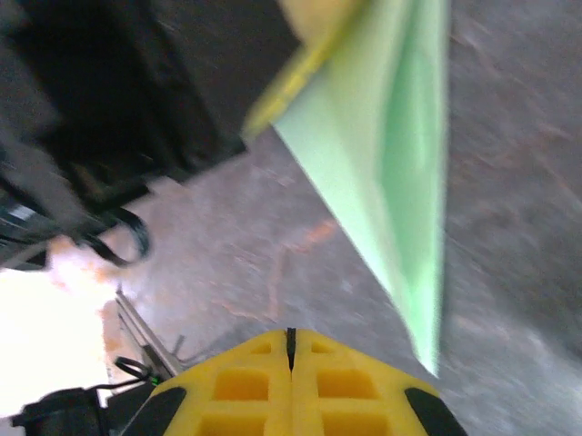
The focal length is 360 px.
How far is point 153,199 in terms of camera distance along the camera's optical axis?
36.0cm

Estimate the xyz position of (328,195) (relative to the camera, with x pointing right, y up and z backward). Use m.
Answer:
(0.014, 0.008, -0.143)

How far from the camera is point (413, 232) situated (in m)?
0.114

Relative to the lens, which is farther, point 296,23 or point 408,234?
point 408,234

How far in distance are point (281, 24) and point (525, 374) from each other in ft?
0.365

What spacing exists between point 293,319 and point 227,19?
13.9cm

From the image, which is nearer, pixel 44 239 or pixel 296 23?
pixel 296 23

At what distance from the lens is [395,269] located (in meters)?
0.122

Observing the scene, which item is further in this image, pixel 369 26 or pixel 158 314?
pixel 158 314

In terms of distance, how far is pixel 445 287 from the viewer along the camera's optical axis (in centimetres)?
10.9

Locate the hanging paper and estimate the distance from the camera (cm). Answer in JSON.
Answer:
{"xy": [400, 173], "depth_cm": 11.4}

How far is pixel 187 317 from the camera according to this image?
328mm

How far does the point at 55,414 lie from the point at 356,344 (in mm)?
350

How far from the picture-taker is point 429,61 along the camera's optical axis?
101 mm

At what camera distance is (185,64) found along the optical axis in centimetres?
9.5

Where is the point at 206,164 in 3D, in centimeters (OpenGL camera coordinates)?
(-2.7, 1.5, -10.9)

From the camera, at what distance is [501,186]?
9.1 centimetres

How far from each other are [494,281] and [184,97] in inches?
4.02
